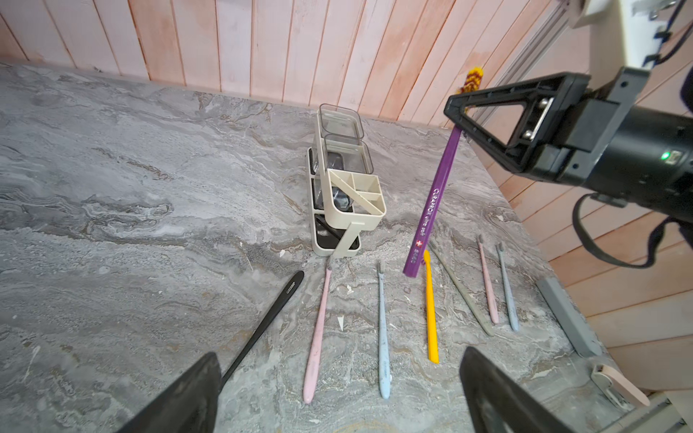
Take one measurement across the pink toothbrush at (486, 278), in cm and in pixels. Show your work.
Actual size ≈ 17.4 cm
Edge pixels: (478, 236), (495, 323)
Size in the image = sqrt((495 - 478)^2 + (323 - 236)^2) = 89 px
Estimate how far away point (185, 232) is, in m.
0.35
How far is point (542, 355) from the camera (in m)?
0.43
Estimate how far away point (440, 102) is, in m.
0.72
